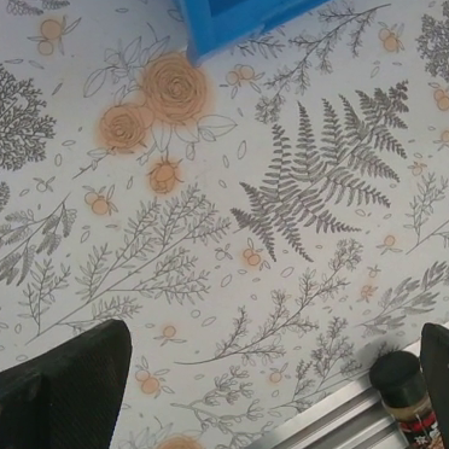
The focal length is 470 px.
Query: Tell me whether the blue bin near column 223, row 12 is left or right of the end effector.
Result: I'm going with left.
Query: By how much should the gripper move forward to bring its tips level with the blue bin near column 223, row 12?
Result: 7.1 inches ahead.
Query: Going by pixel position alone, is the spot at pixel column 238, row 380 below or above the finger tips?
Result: The spot at pixel column 238, row 380 appears below the finger tips in the frame.
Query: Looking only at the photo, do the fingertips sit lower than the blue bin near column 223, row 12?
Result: Yes.
